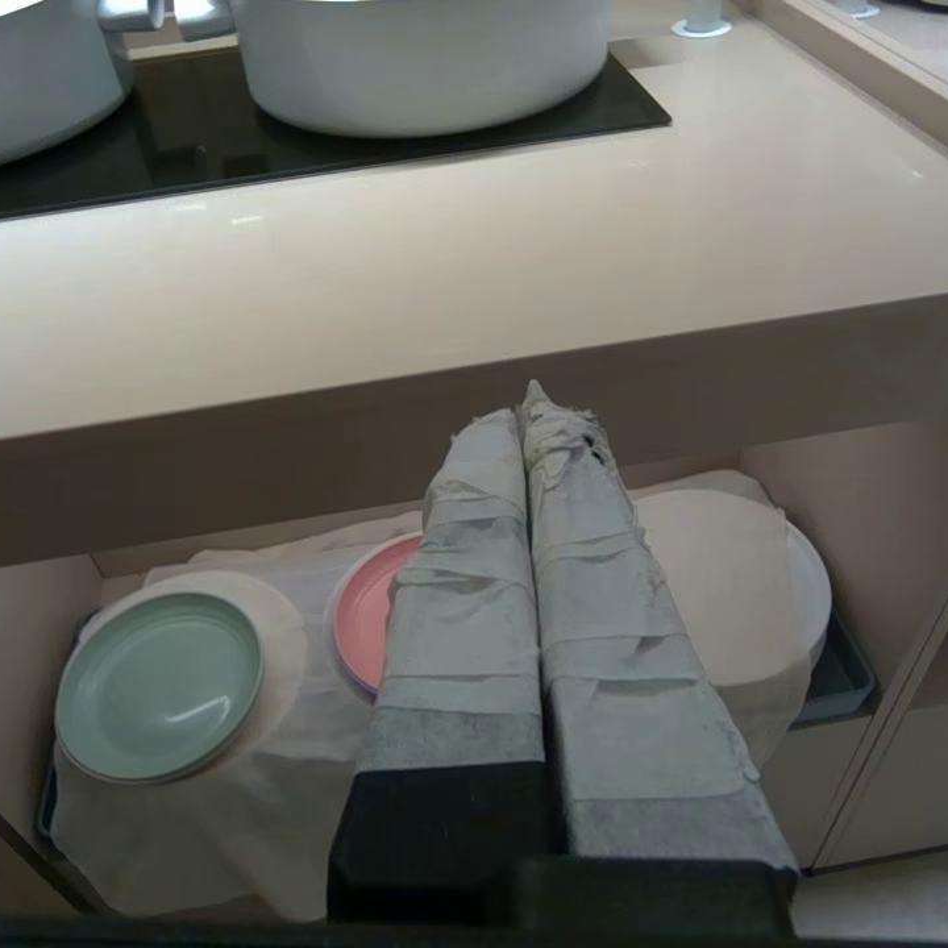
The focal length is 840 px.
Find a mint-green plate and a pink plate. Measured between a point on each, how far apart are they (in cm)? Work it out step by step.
Mint-green plate: pixel (159, 689), depth ≈ 78.7 cm
Pink plate: pixel (364, 590), depth ≈ 84.3 cm
Offset in the image plane ≈ 20.5 cm
Depth offset = 84.3 − 78.7 = 5.6 cm
Distance = √(offset in the image plane² + depth offset²) = √(20.5² + 5.6²) = 21.3 cm
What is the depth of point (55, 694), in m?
0.830
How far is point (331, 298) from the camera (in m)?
0.498
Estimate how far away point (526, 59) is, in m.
0.627
